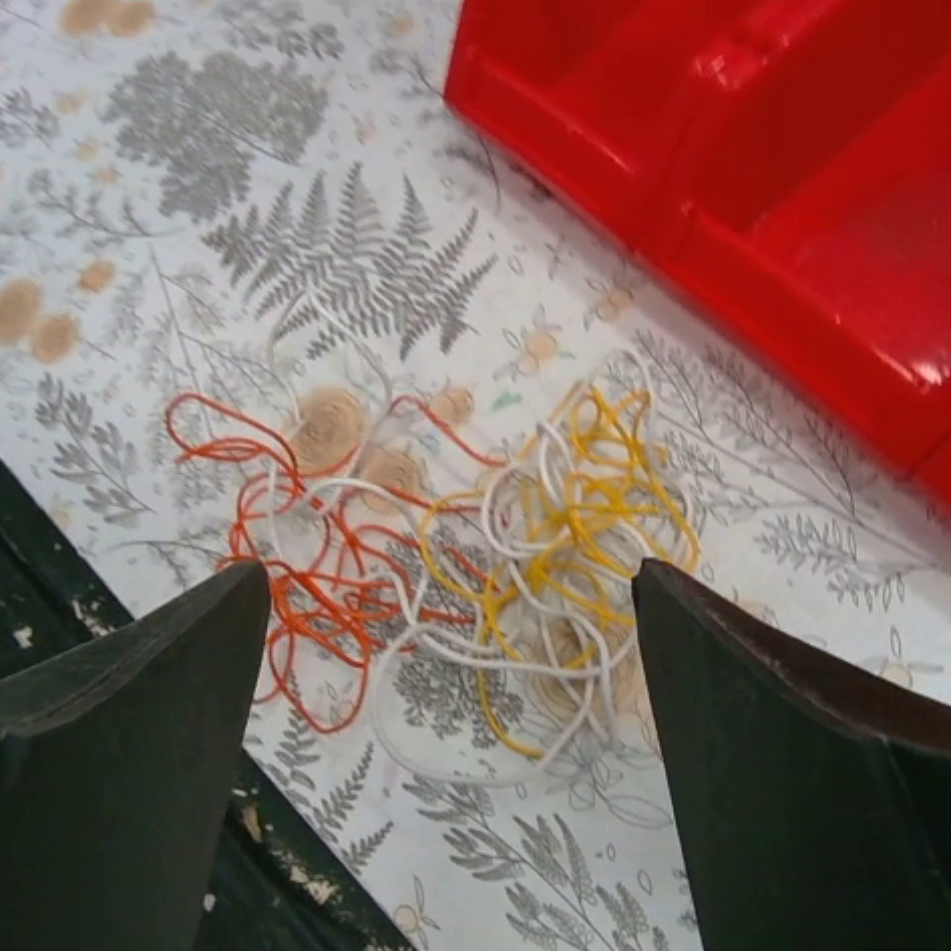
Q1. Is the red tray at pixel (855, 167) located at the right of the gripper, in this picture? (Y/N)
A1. Y

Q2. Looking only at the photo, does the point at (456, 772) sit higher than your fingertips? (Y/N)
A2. N

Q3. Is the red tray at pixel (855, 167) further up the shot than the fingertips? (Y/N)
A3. Y

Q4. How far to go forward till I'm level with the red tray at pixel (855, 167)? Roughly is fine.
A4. 0.20 metres

